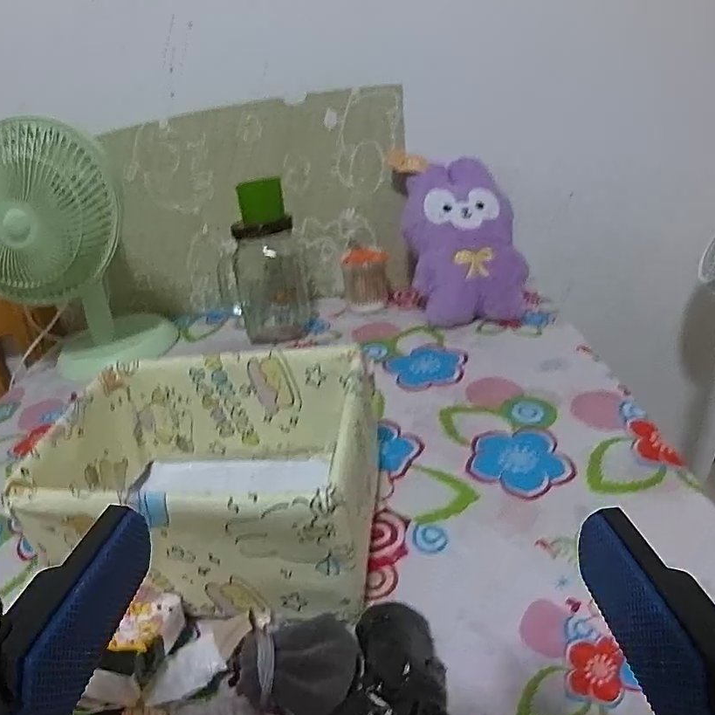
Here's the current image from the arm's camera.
Prompt: In this photo, which edge of the purple plush toy faces toward the green lid: left or right?
Response: Left.

Prompt: In this photo, which edge of the purple plush toy faces toward the green lid: right or left?
Response: Left.

